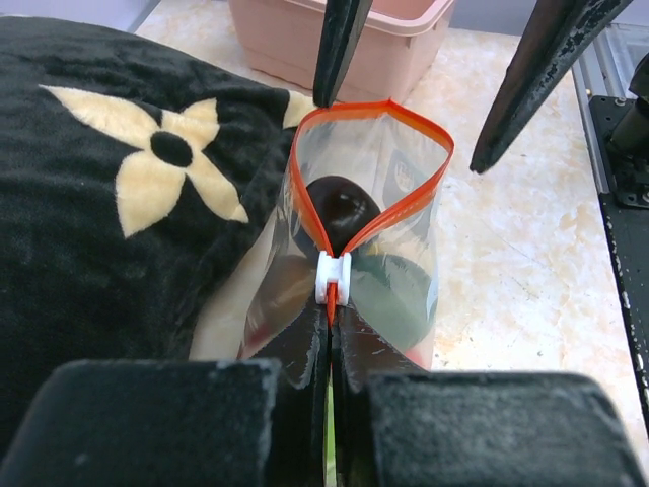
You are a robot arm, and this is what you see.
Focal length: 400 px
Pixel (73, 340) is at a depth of 9 in.
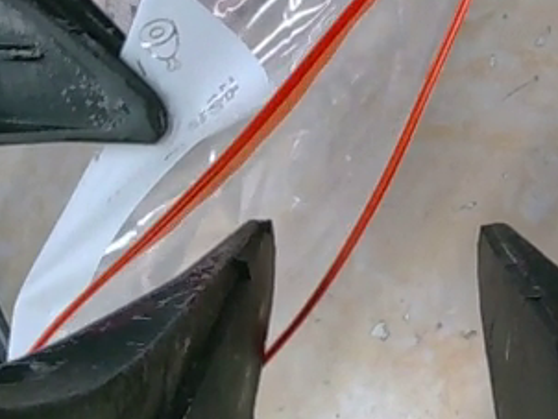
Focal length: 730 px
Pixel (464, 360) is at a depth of 11 in.
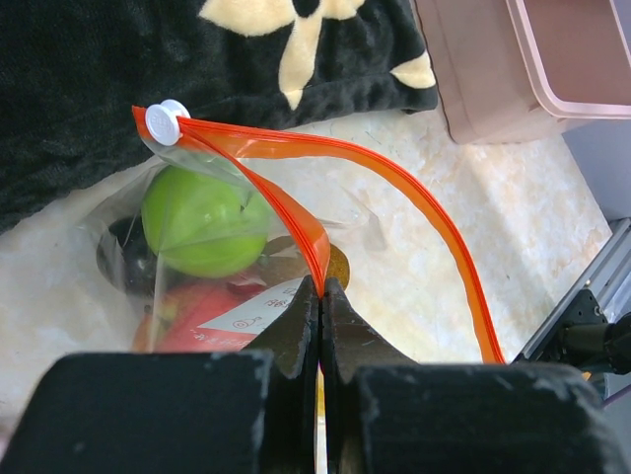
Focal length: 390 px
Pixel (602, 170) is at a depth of 26 in.
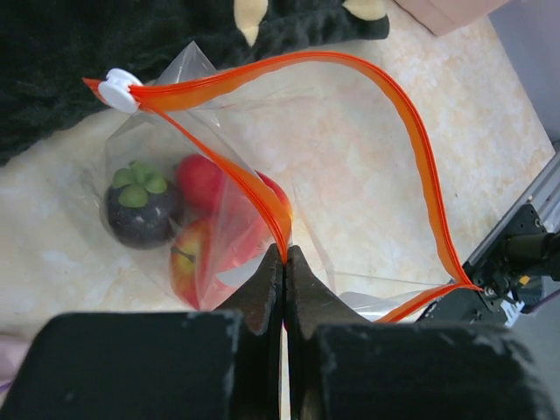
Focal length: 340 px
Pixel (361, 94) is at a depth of 18 in.
